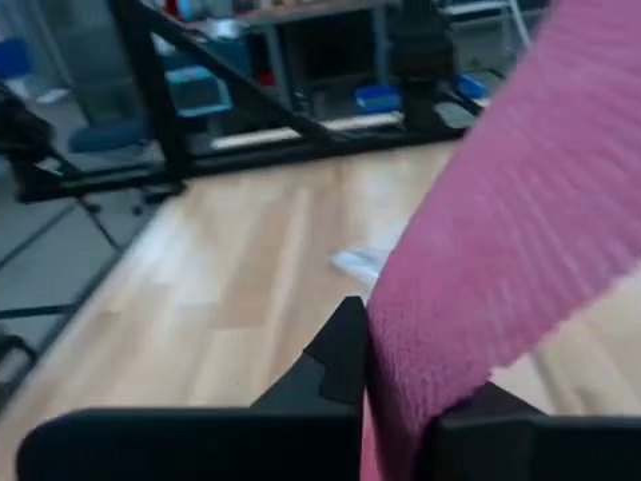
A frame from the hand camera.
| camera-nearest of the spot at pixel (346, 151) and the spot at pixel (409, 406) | The spot at pixel (409, 406) |
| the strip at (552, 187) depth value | 6.4 cm |
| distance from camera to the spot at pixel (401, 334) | 8.1 cm |
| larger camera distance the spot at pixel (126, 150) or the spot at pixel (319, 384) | The spot at pixel (126, 150) |
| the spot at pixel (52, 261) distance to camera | 233.2 cm |
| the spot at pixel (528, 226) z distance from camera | 6.7 cm |
